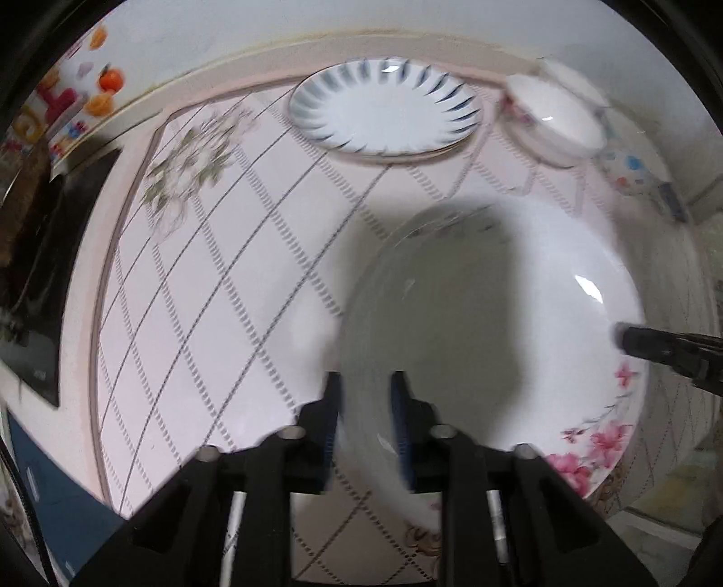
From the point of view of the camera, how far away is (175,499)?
46mm

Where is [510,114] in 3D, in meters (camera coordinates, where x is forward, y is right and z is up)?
(0.200, 0.149, 0.196)

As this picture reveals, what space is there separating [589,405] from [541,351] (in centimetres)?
7.1

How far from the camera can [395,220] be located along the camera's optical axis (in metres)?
0.212

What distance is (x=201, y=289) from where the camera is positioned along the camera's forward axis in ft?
0.677

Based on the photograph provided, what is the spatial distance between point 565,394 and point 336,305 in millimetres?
184

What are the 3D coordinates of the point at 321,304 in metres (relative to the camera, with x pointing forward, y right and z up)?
(0.198, -0.030, 0.002)

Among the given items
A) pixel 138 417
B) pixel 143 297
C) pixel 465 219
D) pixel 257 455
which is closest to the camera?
pixel 257 455

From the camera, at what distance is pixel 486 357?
0.546 feet

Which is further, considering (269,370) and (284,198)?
(284,198)

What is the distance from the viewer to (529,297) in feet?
0.554

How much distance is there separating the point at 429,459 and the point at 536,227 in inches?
6.58

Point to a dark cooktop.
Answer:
[27,271]

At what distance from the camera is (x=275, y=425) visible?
7.10 inches

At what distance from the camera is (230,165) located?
0.786ft

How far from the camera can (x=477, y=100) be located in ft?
0.817

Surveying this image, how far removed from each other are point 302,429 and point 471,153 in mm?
271

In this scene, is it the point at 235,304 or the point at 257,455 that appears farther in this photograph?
the point at 235,304
